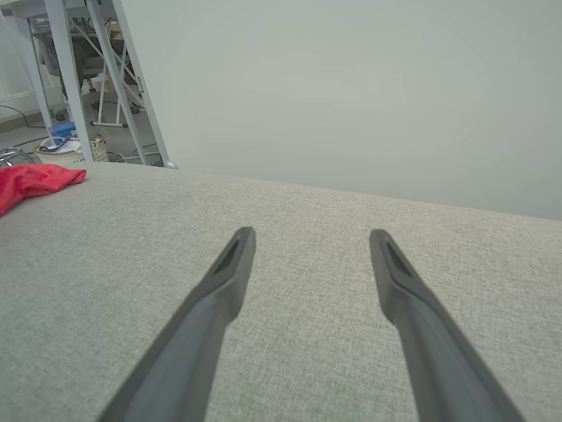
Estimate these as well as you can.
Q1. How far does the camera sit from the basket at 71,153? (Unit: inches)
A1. That's 51.7 in.

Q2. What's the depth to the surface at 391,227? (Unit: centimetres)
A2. Roughly 26.0 cm.

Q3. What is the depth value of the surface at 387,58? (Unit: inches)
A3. It's about 17.3 in away.

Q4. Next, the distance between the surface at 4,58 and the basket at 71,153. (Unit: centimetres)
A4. Close to 194.5 cm.

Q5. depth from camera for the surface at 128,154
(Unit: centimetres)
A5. Estimated at 166.3 cm.

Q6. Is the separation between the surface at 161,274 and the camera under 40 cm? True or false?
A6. true

